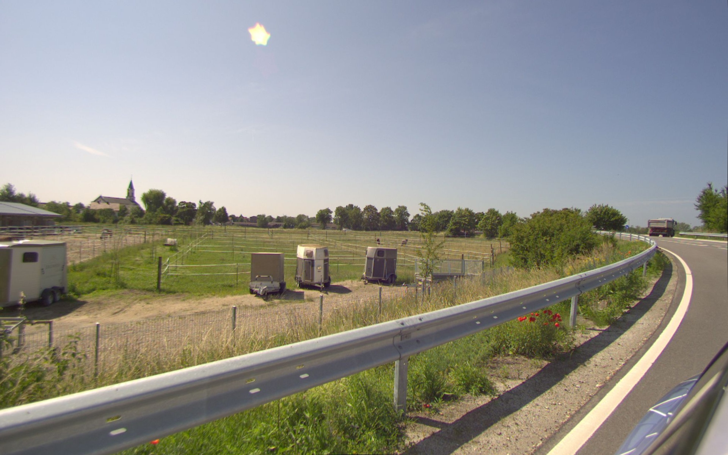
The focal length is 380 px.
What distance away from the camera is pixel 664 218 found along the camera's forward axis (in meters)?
62.4

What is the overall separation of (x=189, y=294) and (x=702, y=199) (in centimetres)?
7155

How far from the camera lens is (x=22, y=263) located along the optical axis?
15468mm

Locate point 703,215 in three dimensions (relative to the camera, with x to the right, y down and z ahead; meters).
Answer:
(52.55, -1.11, 57.44)

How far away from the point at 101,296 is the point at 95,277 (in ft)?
18.5

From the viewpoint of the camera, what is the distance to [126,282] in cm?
2341

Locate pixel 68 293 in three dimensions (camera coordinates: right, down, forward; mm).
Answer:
(-14179, 3311, 18388)

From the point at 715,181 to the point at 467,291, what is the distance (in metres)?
65.5

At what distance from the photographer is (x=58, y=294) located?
17552 millimetres

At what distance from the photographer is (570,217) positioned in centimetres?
2962

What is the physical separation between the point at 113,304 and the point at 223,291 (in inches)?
223

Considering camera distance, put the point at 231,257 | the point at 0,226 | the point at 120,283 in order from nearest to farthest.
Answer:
the point at 120,283 < the point at 231,257 < the point at 0,226

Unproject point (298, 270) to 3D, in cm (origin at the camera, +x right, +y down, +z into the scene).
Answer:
(-426, 320, 2652)

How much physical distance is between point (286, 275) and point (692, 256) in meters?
23.4

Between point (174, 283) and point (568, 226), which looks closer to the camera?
point (174, 283)

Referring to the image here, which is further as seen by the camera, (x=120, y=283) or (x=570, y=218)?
(x=570, y=218)

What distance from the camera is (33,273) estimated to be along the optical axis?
52.3 ft

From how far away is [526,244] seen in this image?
27522 mm

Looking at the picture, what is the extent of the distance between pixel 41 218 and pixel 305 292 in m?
72.8

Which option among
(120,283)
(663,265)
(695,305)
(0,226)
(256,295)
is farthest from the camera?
(0,226)

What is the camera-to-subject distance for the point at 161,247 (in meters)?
47.7

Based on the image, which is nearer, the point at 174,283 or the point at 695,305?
the point at 695,305

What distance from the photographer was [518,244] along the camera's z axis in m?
29.4
